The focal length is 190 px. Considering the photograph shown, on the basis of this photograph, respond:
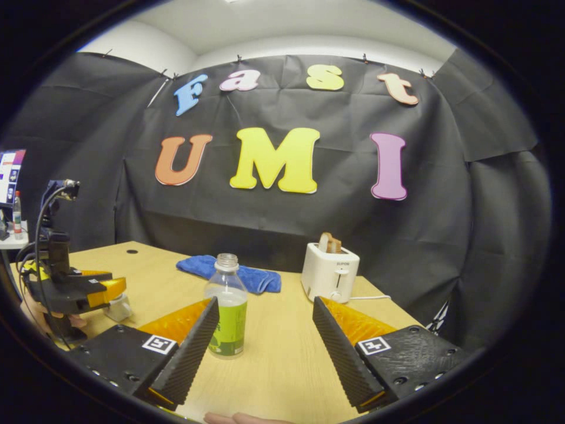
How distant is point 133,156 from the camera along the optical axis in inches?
35.71

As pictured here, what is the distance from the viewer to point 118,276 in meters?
0.40

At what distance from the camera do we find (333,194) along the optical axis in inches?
26.60

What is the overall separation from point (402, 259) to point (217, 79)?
148.6cm

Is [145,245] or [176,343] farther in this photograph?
[145,245]

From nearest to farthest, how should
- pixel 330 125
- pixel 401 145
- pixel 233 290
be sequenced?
pixel 233 290 → pixel 401 145 → pixel 330 125

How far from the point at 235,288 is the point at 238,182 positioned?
61.1 centimetres

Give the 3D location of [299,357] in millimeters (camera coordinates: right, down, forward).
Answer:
(36, 287, 235)

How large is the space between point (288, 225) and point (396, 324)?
1.753 feet

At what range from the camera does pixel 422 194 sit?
0.58 meters

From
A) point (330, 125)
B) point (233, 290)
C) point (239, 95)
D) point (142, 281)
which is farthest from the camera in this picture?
point (239, 95)

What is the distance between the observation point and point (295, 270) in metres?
0.72

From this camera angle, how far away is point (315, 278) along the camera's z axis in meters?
0.47

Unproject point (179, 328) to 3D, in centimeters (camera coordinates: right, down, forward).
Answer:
(-5.9, 7.7, 7.8)

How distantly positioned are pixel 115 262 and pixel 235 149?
0.76 meters

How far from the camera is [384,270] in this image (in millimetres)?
628

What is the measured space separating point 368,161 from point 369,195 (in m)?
0.15

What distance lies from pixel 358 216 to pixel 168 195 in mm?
879

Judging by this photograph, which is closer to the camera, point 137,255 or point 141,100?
point 137,255

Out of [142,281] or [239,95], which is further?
[239,95]

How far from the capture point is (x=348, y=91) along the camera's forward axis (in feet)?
2.34

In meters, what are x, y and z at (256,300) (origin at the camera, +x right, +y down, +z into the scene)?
(-0.068, 0.273, 0.458)

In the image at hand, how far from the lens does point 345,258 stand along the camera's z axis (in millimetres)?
453
